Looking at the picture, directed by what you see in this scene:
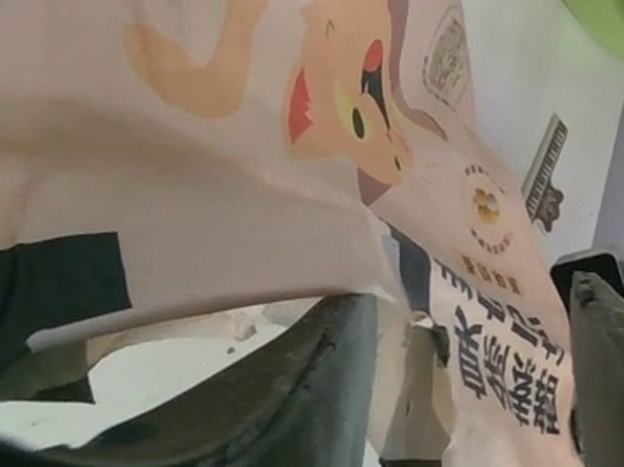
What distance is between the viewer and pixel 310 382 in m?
0.096

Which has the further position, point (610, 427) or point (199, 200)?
point (199, 200)

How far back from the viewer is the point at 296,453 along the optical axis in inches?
3.50

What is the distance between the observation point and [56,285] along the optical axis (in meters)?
0.141

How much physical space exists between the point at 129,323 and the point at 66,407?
0.157m

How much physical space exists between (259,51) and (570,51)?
20.34 inches

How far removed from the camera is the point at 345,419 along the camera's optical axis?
118 millimetres

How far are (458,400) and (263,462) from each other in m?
0.129

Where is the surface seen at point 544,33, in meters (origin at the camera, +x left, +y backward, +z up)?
(-0.183, -0.564, 0.159)

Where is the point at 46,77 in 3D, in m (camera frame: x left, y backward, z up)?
(0.047, -0.148, 0.029)

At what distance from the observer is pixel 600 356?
0.346 feet

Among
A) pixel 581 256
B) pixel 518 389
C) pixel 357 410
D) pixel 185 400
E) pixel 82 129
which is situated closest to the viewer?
pixel 185 400

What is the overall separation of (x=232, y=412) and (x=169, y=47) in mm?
94

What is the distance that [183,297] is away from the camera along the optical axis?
143 millimetres

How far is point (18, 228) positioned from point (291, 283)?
48 millimetres

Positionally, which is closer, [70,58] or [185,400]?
[185,400]

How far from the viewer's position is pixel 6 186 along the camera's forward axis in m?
0.146

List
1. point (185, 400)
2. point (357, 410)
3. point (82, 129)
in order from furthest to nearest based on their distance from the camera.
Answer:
point (82, 129) > point (357, 410) > point (185, 400)

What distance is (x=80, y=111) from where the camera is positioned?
0.149 metres

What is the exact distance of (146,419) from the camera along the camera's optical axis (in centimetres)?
8.8

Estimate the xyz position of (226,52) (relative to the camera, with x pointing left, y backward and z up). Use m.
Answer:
(0.017, -0.167, 0.039)

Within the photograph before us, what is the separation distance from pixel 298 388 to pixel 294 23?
0.115 meters
